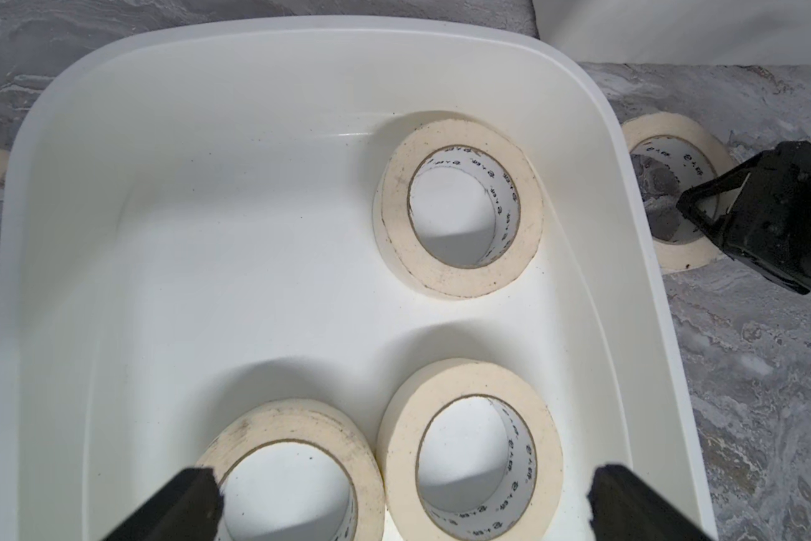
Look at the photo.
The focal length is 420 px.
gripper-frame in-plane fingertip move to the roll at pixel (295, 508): left: 7 cm, down: 16 cm
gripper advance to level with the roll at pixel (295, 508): 11 cm
